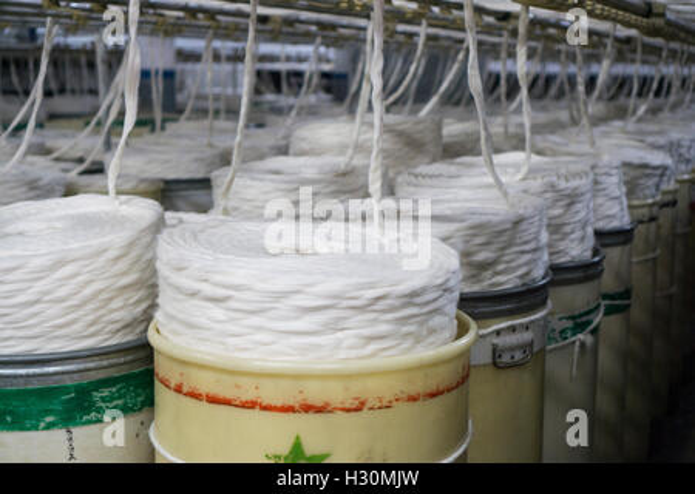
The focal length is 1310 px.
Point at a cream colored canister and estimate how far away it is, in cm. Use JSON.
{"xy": [312, 405], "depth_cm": 186.1}
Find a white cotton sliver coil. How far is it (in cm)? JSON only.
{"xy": [298, 297], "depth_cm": 187.9}
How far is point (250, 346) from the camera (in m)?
1.898
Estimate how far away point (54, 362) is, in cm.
207.6
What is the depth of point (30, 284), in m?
2.049
